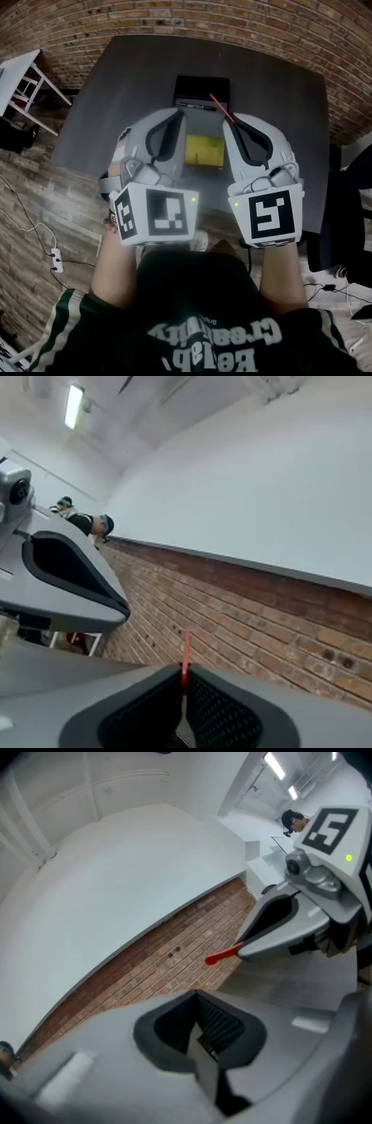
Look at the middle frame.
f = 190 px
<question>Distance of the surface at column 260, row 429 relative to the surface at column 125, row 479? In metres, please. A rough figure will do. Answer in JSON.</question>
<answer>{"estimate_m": 3.16}</answer>
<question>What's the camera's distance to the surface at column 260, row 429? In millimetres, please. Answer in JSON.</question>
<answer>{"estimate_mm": 1075}</answer>
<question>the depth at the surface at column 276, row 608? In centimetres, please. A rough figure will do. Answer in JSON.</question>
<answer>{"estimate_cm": 71}</answer>
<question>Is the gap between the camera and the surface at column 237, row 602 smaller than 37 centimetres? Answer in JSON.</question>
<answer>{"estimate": false}</answer>
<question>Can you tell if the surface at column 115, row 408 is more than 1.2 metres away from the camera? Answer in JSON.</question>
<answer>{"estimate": true}</answer>
